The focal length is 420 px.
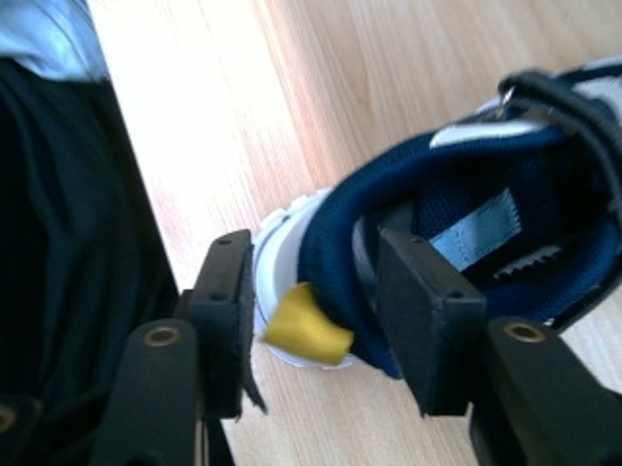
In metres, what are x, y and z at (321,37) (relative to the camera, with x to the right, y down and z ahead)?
(0.005, -0.102, 0.222)

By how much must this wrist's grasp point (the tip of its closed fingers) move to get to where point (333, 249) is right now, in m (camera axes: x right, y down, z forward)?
(0.006, -0.002, 0.011)

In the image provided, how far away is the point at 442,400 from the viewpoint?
7.6 centimetres

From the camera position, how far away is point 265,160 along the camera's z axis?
21.6 cm

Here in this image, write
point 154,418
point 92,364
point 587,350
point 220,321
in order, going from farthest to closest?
point 92,364 > point 587,350 > point 220,321 > point 154,418

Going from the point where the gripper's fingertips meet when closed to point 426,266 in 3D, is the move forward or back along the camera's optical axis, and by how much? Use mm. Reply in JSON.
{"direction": "back", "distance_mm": 31}

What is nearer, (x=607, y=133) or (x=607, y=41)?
(x=607, y=133)

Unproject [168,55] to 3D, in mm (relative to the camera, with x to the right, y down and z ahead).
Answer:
(-76, -94, 218)

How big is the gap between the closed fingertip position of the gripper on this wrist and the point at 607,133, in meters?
0.08

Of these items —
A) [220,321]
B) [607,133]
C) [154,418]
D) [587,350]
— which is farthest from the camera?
[587,350]

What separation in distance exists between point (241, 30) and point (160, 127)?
0.07m

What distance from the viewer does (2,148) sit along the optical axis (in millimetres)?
223

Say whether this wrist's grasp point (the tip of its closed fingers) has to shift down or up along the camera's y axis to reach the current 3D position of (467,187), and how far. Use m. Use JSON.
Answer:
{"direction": "up", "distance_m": 0.021}

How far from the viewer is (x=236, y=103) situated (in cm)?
21.8

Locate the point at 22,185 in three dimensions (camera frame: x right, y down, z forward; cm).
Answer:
(-16.1, -2.7, 22.4)

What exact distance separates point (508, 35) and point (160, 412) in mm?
246

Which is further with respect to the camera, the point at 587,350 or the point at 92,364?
the point at 92,364

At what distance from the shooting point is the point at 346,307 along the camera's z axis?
120 millimetres

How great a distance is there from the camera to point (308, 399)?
0.684ft

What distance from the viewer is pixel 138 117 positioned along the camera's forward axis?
215 millimetres

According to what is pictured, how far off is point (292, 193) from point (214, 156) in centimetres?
4.5

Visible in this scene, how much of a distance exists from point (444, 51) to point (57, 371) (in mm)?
275

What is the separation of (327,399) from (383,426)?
30mm

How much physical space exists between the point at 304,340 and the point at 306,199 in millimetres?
90

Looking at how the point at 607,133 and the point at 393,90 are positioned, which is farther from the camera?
the point at 393,90

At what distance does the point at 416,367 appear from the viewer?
79 mm

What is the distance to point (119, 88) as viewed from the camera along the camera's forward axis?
0.22 metres
